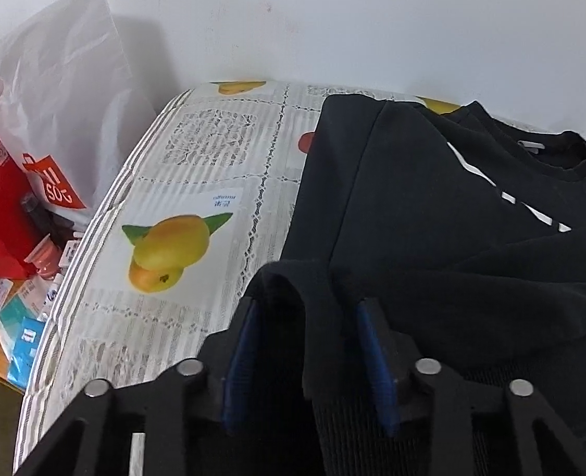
> What distance separates the point at x=338, y=357 from the camera? In centimeters, please.
about 10.2 centimeters
> What distance separates the black sweatshirt at x=496, y=228 from the camera? In centimeters, please.
about 18.5 centimeters
> What distance separates the table at x=188, y=186 from the camera? In centimeters, please.
about 24.3 centimeters
> What distance separates the white plastic bag at x=63, y=82 from the camera? In centimeters, please.
about 24.8 centimeters
> What distance separates the point at x=127, y=416 from the camera? In centimeters, please.
about 6.6 centimeters
